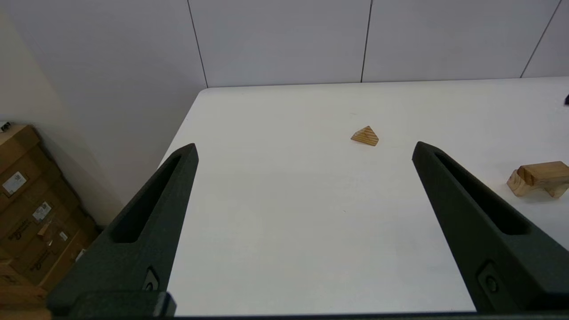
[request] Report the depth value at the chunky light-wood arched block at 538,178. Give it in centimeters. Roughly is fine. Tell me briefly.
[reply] The range from the camera to the chunky light-wood arched block at 538,178 is 39 cm.
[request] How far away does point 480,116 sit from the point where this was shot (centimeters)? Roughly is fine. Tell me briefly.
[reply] The z-distance from the camera to point 480,116 is 59 cm.
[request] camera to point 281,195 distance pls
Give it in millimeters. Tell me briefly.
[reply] Point 281,195 is at a depth of 440 mm.
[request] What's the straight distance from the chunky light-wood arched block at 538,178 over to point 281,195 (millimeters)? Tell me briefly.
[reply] The distance separating the chunky light-wood arched block at 538,178 and point 281,195 is roughly 360 mm.
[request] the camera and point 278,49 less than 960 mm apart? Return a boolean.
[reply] true
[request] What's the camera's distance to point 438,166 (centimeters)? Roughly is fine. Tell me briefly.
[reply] Point 438,166 is at a depth of 10 cm.
